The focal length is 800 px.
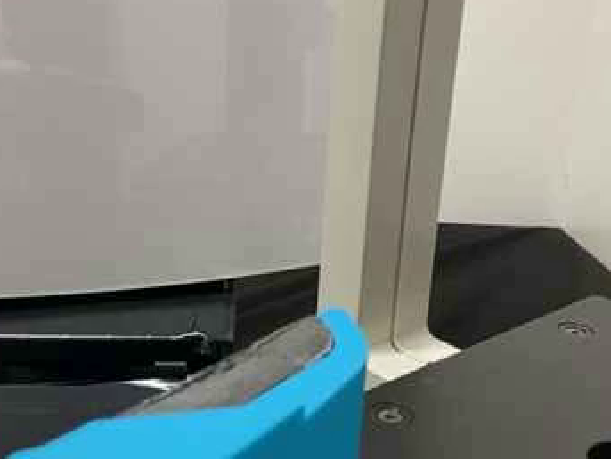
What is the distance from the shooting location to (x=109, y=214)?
38.6 centimetres

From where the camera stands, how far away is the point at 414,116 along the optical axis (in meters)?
0.290

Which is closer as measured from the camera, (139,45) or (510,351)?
(510,351)

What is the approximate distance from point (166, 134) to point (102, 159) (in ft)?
0.107

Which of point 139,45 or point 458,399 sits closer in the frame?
point 458,399

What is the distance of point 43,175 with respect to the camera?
368mm

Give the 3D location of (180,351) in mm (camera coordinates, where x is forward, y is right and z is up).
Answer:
(360, -56, -55)

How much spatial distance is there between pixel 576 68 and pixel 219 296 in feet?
1.887

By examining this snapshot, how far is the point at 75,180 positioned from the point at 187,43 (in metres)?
0.083

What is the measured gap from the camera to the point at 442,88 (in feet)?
0.968

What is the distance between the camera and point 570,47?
2.755 feet

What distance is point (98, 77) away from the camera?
1.183 feet

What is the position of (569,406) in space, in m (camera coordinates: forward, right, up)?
(0.262, 0.083, -0.056)

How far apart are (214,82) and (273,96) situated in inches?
1.23

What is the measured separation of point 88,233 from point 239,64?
11.0 cm

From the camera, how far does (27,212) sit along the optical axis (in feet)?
1.219

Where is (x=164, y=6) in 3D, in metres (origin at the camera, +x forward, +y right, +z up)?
(0.360, -0.064, 0.101)

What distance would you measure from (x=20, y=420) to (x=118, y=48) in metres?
0.171

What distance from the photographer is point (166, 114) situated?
1.243 ft

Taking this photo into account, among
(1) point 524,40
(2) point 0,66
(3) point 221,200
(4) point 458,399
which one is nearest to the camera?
(4) point 458,399

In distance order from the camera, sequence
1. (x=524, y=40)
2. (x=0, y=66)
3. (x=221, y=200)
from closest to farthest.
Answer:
(x=0, y=66) < (x=221, y=200) < (x=524, y=40)

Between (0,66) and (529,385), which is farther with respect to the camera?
(0,66)

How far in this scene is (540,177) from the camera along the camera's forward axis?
88.3cm
